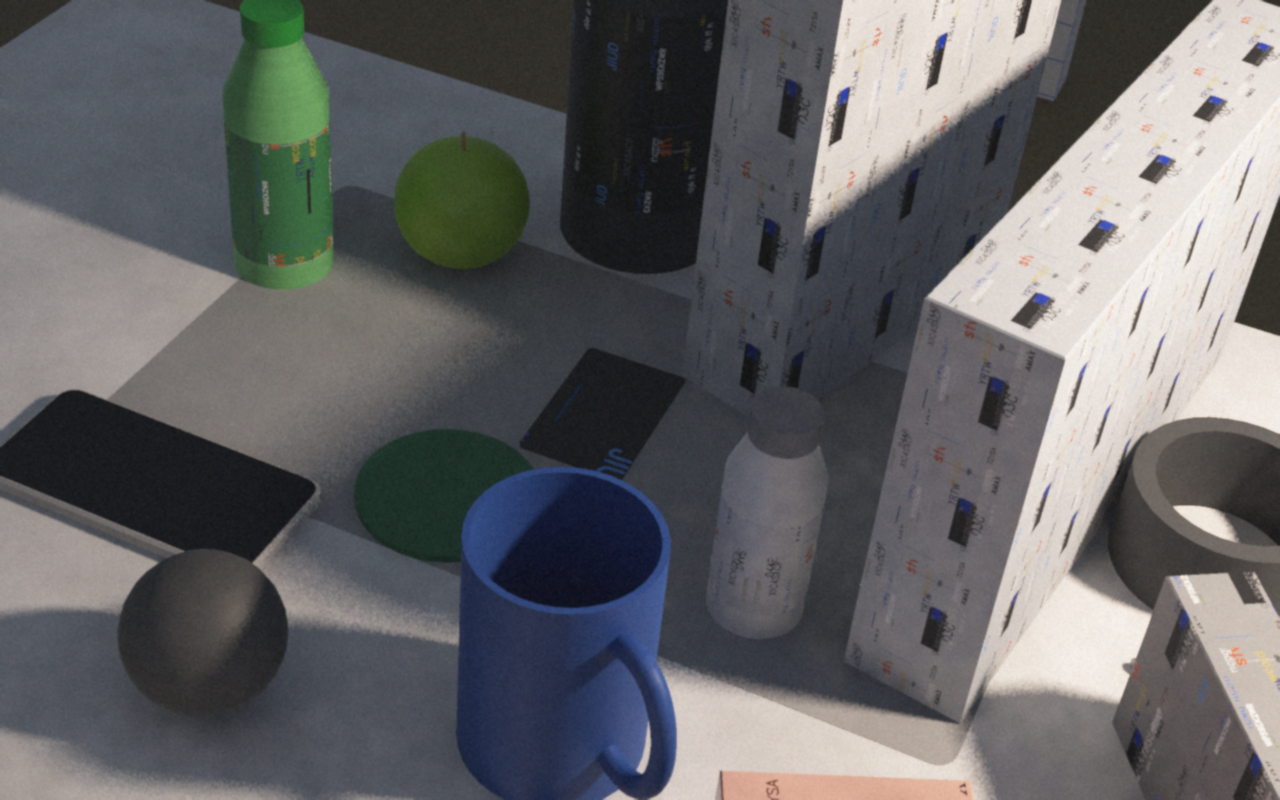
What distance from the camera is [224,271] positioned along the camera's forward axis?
3.265 feet

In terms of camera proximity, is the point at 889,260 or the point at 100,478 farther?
the point at 889,260

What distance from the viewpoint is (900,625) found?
78.7 cm

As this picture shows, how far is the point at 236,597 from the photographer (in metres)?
0.736

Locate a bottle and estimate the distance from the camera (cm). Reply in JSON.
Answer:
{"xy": [278, 151], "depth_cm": 93.2}

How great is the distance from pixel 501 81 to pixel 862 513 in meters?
1.779

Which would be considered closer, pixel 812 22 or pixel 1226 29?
pixel 812 22

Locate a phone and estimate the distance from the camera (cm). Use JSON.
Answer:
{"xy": [152, 481], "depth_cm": 85.8}

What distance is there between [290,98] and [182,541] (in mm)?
228

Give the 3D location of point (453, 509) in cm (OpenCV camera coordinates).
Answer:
(-8.5, 5.0, 86.6)

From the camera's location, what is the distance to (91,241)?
39.59 inches

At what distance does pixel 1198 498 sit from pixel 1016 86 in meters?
0.222

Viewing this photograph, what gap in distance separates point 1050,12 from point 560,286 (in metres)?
0.287

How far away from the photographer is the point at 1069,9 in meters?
2.563

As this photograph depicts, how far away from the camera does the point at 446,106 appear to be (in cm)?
113.6

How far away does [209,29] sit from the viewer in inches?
46.53

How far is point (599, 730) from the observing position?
723 mm

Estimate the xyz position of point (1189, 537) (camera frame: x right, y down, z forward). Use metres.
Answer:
(0.240, 0.060, 0.827)

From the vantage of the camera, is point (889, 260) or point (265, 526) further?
point (889, 260)
